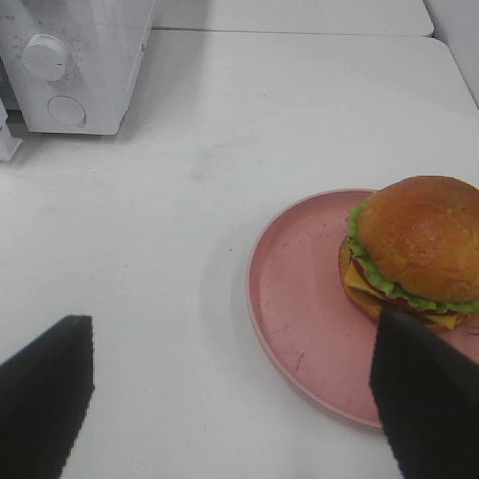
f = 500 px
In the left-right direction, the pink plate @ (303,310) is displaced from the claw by 2.4 inches right.
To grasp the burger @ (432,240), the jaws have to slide right.
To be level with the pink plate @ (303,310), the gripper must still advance 9.4 inches.
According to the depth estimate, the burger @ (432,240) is 12.6 inches from the camera.
